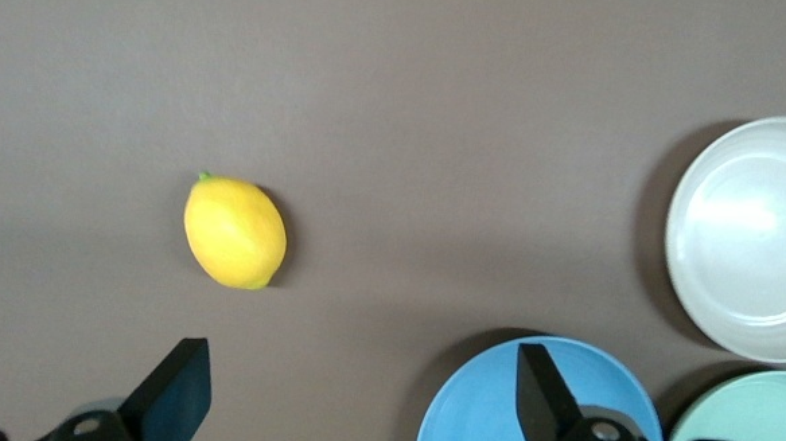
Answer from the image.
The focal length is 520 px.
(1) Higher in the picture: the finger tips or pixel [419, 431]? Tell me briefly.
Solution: The finger tips are higher in the picture.
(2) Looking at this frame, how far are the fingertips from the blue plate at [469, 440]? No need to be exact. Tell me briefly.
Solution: 30 cm from the fingertips.
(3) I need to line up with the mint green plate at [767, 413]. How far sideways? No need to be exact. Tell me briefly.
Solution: Looks like 32 cm to the right.
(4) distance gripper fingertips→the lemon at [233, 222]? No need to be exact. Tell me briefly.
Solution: 19 cm in a straight line.
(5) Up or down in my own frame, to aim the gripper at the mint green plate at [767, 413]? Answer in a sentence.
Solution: In gripper coordinates, the vertical direction toward the mint green plate at [767, 413] is down.
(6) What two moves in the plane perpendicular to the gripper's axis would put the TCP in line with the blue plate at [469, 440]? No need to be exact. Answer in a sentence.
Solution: The sideways and vertical offset from the gripper's axis to the blue plate at [469, 440] is 7 cm to the right and 18 cm down.
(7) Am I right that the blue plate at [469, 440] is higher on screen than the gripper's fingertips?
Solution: No.
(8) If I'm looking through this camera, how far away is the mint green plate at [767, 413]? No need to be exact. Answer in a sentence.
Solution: The camera is 43 cm from the mint green plate at [767, 413].
